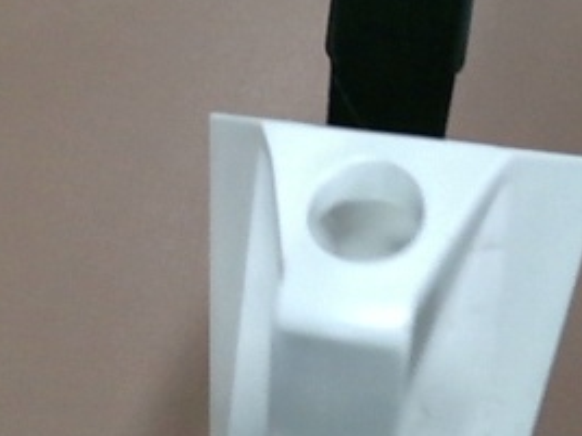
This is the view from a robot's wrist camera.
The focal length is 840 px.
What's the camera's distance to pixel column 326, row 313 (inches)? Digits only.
7.2

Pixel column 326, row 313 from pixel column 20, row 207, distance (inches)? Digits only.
20.5

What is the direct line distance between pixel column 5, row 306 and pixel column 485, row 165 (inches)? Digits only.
20.1

